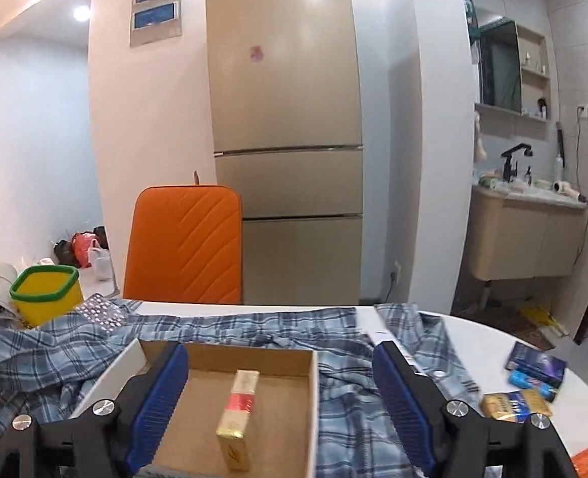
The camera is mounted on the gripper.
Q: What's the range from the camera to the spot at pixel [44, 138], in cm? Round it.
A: 218 cm
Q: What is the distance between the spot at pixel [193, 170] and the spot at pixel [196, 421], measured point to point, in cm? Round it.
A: 148 cm
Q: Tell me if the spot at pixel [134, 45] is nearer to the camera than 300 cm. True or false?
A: true
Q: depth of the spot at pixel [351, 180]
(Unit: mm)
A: 1070 mm
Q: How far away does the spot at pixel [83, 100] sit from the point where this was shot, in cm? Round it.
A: 260 cm
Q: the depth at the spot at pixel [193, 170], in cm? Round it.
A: 158 cm
